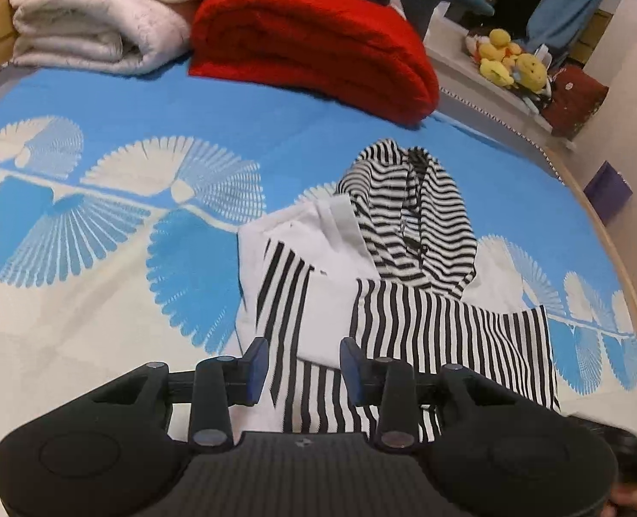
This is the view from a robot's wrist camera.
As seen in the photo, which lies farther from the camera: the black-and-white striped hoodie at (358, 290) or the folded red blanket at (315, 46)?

the folded red blanket

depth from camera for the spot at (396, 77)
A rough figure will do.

58 cm

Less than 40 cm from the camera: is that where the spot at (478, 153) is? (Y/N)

N

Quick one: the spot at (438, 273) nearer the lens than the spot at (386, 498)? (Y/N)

N

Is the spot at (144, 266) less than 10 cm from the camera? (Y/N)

N

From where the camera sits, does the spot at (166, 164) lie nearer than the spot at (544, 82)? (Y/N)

Y

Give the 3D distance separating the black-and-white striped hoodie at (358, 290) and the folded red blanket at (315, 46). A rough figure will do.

49 cm

